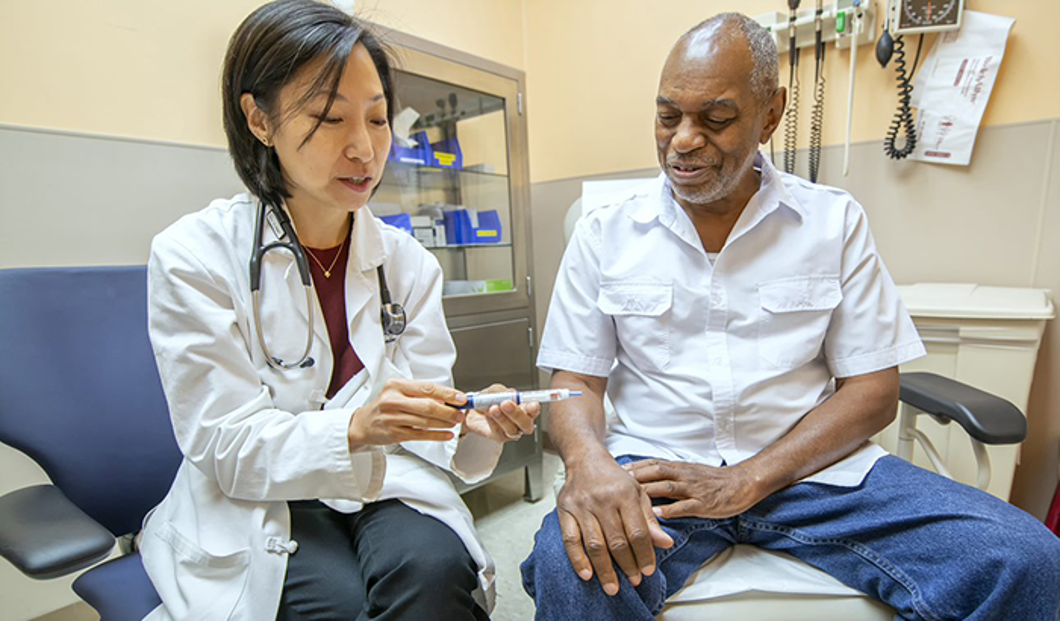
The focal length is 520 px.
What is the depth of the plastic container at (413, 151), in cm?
190.9
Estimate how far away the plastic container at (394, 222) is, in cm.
182.7
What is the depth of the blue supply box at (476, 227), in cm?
207.8
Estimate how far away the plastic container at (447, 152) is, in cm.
203.7
